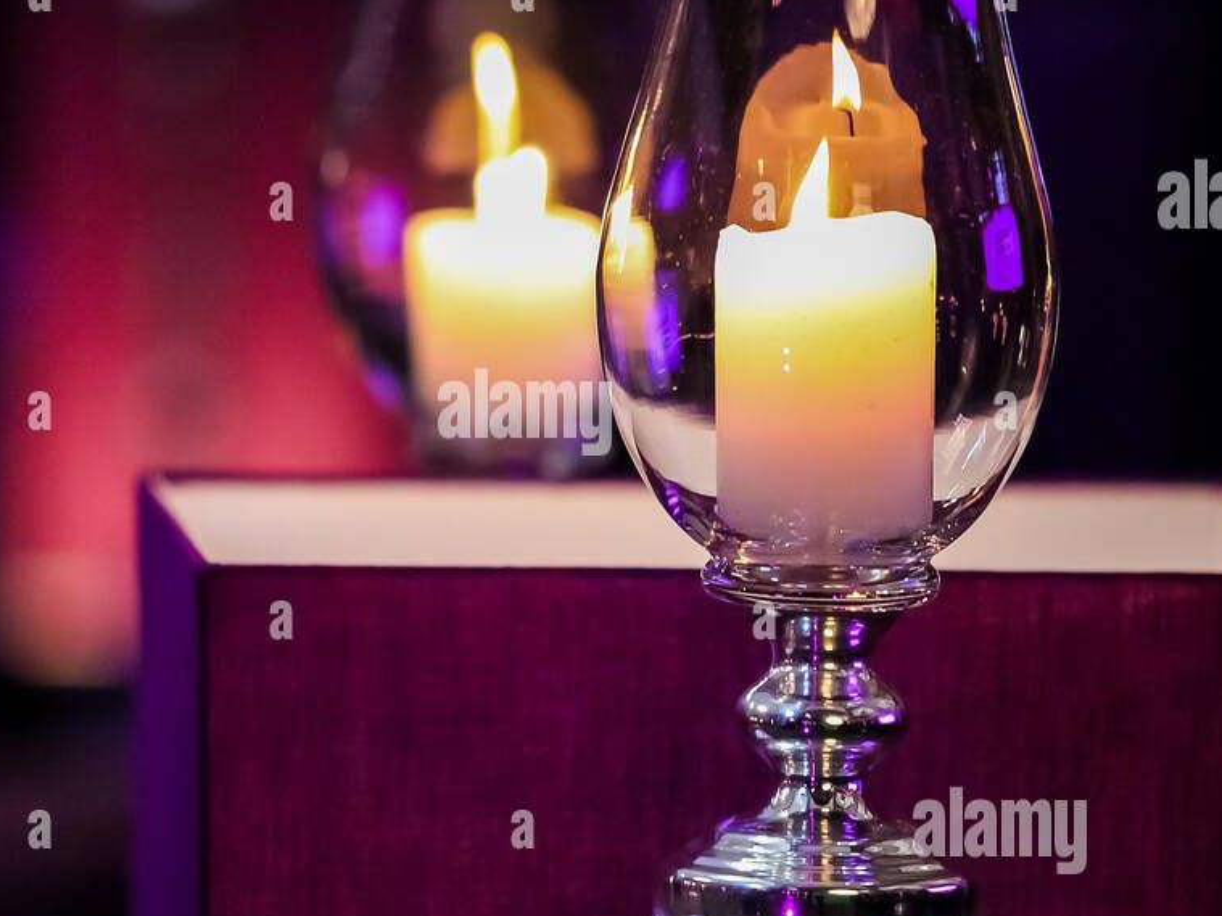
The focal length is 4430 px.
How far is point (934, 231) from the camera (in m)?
1.512
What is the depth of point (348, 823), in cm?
176.0
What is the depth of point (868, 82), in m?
1.517
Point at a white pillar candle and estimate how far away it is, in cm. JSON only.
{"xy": [826, 377], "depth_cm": 149.2}
